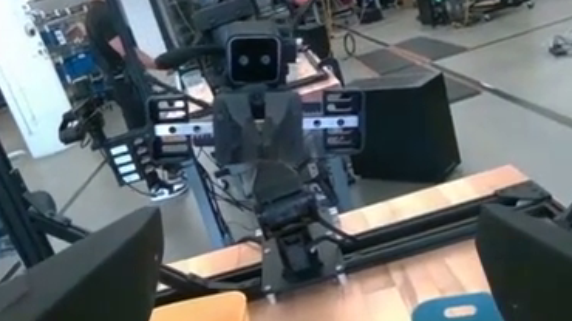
Input: What's the distance from my viewpoint to the surface at x=172, y=192? Measure in m.
Output: 3.50 m
Input: how far away is the surface at x=280, y=304 from the camera in this shot
Measure in m.
Output: 0.72 m
Input: How far into the scene is the surface at x=446, y=201, counting from the camera? Measure in m.
Output: 0.84 m
Input: What distance separates the surface at x=40, y=84 from the camera? Measure in m.
Output: 4.98 m
Input: In this picture, how far from the camera is the surface at x=229, y=187? Measure in m.
Output: 2.40 m
Input: If you measured straight from the surface at x=59, y=227 to the surface at x=172, y=192 with a ruler, what would you get? Measure in m.
Output: 2.84 m
Input: How far from the camera would you say the surface at x=59, y=227 is? Measure in m.
Output: 0.70 m
Input: Could you work out the distance between the surface at x=280, y=304 and the surface at x=40, y=84? Measure in m.
Output: 5.02 m
